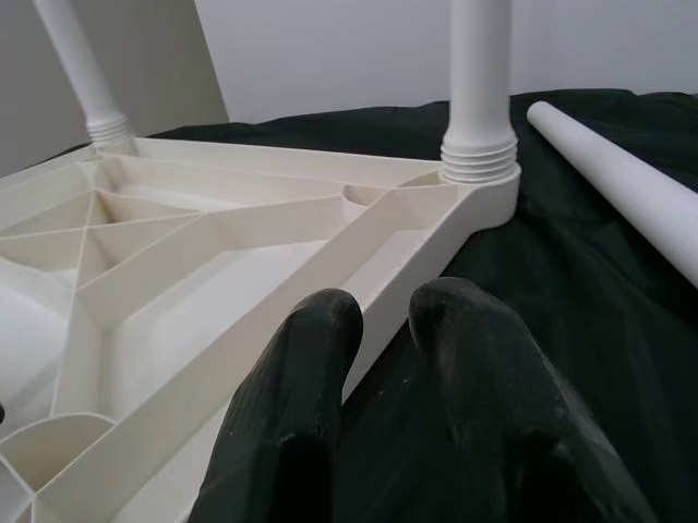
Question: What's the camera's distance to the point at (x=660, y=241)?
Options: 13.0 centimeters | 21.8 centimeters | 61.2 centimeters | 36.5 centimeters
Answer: 21.8 centimeters

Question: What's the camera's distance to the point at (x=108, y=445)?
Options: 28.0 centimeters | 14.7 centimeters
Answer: 14.7 centimeters

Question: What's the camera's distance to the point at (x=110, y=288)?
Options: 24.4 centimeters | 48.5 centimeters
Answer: 24.4 centimeters

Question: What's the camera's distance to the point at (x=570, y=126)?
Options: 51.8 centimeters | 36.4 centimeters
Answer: 36.4 centimeters

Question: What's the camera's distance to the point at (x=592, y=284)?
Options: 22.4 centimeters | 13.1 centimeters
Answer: 22.4 centimeters

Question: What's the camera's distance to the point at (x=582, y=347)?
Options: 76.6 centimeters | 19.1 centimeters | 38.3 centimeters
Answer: 19.1 centimeters

